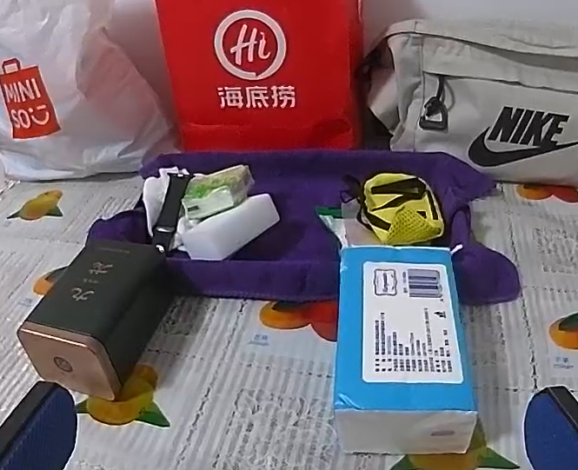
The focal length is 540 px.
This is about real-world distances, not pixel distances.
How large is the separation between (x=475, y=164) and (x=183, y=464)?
448 millimetres

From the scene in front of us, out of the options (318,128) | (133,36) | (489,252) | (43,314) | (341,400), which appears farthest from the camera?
(133,36)

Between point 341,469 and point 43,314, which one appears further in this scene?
point 43,314

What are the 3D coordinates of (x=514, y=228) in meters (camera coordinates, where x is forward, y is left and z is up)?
(0.528, -0.237, 0.006)

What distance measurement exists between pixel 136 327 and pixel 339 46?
37.0 cm

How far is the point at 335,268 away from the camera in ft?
1.453

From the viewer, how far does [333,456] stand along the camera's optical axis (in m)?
0.338

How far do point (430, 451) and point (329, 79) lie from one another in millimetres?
418

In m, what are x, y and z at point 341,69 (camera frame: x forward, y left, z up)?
(0.583, -0.058, 0.186)

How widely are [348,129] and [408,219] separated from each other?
0.613 feet

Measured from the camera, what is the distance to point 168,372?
0.408m

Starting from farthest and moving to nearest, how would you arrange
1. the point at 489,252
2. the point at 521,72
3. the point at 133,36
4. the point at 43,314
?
1. the point at 133,36
2. the point at 521,72
3. the point at 489,252
4. the point at 43,314

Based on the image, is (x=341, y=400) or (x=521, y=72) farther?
(x=521, y=72)

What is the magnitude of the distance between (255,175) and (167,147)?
0.489 ft

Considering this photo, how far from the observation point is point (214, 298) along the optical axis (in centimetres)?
47.4

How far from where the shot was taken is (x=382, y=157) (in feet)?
1.964

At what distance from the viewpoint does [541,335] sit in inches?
15.85

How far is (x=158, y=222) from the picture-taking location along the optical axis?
0.531 meters

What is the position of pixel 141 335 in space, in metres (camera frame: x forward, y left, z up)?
(0.413, 0.119, -0.081)

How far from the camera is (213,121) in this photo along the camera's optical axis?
0.655 m

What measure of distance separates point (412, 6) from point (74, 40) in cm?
42.3

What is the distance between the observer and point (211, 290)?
18.24 inches
